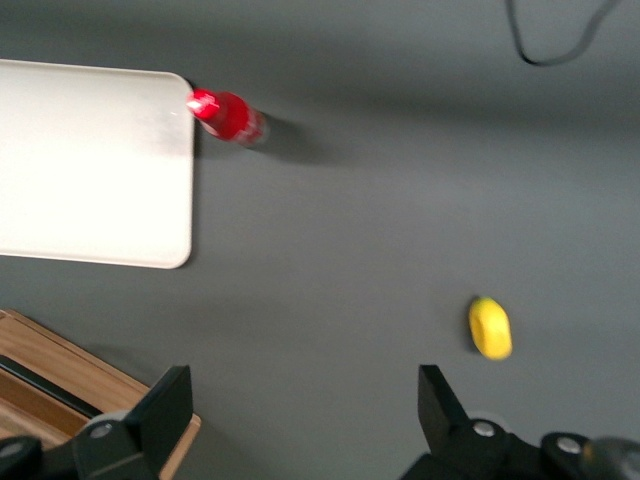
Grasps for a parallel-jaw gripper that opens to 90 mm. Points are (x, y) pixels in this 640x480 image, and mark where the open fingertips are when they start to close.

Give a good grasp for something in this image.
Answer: [[205, 139], [234, 89]]

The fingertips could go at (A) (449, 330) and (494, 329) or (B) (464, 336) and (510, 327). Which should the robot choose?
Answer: B

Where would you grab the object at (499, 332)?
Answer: [[460, 328], [514, 327]]

